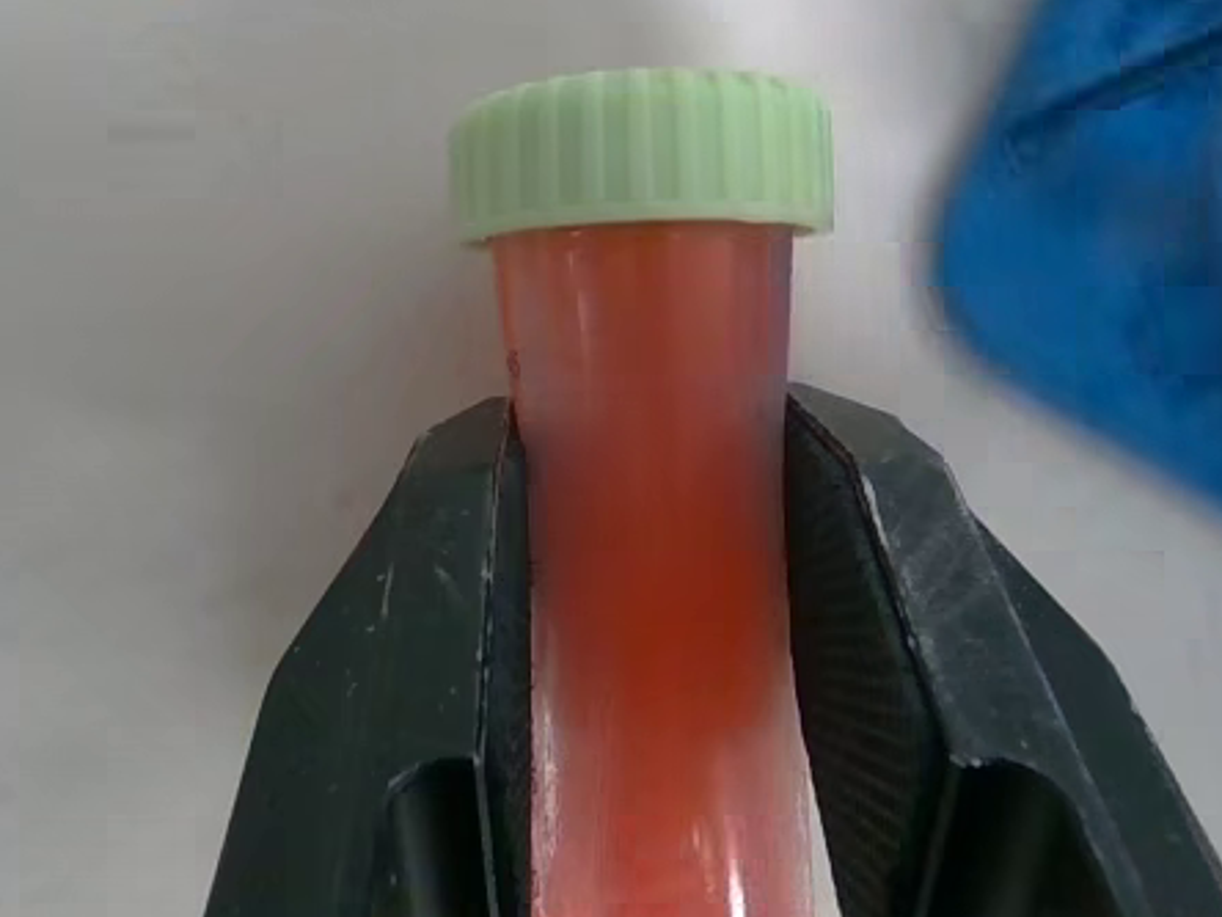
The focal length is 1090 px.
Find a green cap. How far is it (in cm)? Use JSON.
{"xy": [637, 144], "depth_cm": 8.1}
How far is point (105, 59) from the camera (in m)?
0.109
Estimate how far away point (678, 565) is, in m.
0.085
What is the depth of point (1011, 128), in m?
0.132
